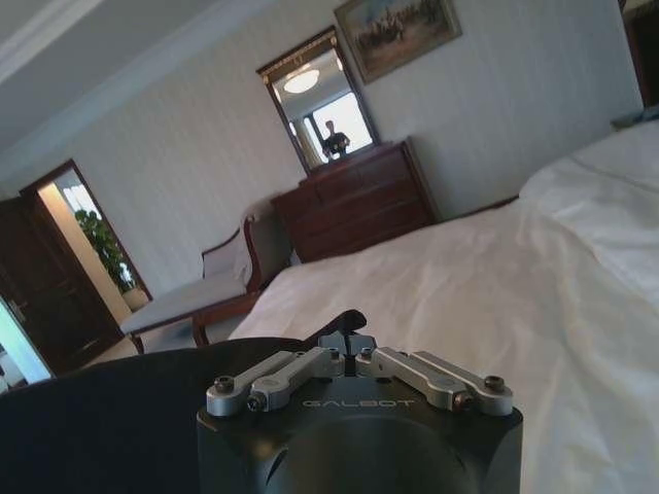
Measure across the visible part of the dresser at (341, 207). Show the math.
Physical size ≈ 113.0 cm
Opposite edges: (286, 227), (422, 179)
Size in pixels = sqrt((422 - 286)^2 + (227 - 179)^2) = 144 px
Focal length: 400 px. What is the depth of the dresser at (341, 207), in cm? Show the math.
Depth = focal length * physical size / size in pixels = 400 * 113.0 / 144 = 313.9 cm
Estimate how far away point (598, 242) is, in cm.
77.4
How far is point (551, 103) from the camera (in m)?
2.945
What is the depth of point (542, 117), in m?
2.990
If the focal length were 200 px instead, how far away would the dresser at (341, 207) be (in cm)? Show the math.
Depth = focal length * physical size / size in pixels = 200 * 113.0 / 144 = 156.9 cm
